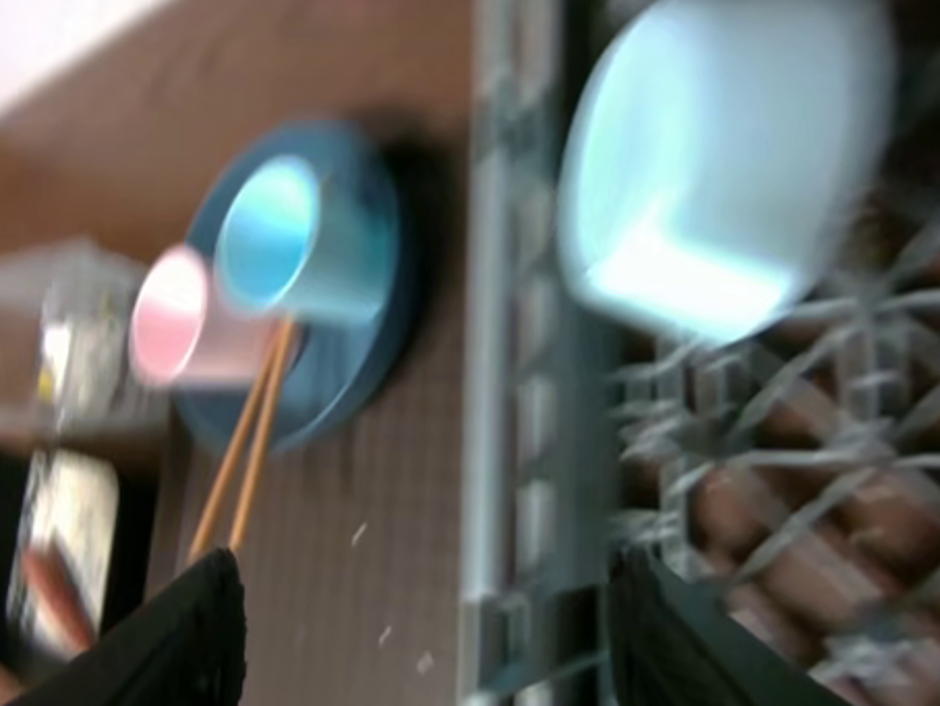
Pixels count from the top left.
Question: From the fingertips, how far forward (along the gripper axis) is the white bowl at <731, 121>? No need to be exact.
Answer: 116 millimeters

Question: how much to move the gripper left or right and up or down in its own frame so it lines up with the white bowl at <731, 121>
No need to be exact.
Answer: 85 millimeters to the right, 55 millimeters up

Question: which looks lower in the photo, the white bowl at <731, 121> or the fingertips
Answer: The fingertips

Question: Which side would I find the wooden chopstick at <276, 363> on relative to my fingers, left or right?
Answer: Left

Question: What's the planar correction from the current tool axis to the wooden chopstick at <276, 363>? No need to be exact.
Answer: 79 millimeters to the left, 94 millimeters down

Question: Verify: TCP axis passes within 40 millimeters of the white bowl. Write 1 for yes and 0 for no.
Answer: 0

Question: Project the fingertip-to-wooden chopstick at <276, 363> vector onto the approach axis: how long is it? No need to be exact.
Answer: 280 millimeters

